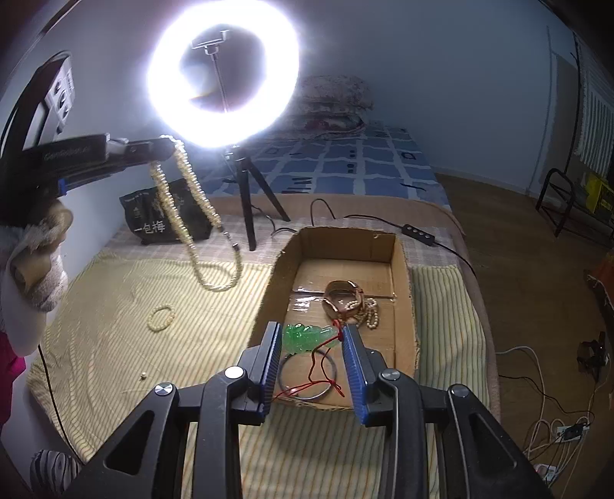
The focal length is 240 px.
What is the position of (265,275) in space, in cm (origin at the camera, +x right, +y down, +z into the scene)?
(-7.4, 1.4, 40.0)

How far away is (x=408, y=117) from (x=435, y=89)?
0.294 metres

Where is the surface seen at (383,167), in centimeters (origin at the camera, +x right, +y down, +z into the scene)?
(26.1, -34.4, 74.2)

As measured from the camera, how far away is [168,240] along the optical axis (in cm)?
49.8

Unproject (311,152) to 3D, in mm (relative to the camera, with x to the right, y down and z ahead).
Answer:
(12, -468, 888)

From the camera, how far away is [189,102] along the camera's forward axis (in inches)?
11.87

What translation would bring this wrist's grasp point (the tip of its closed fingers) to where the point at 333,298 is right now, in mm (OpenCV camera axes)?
(35, 10, 214)

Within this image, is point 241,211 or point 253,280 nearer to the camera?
point 253,280

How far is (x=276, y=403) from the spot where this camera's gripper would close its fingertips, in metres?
0.179

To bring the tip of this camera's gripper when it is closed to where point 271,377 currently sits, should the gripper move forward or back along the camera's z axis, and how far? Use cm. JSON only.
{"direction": "back", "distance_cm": 4.9}

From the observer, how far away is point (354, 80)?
0.822 m

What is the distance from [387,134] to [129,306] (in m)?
1.337

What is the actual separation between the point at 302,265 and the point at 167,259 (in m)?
0.307

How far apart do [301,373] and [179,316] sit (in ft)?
0.754

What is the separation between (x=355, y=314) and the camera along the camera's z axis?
0.309 meters

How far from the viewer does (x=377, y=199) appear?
0.550m

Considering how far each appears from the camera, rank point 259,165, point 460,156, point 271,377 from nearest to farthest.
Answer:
point 271,377
point 259,165
point 460,156

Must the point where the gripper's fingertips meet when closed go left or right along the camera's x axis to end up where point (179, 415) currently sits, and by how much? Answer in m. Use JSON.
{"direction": "left", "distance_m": 0.043}

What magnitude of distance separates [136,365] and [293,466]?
0.284m

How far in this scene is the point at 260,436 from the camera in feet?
0.716

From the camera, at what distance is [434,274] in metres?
0.353

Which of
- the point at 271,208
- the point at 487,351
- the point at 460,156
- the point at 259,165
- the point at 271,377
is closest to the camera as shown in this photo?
the point at 271,377

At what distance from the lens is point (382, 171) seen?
715 millimetres

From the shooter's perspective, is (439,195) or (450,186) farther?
(450,186)

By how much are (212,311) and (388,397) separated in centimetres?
34.0

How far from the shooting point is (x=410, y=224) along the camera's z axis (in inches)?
18.44
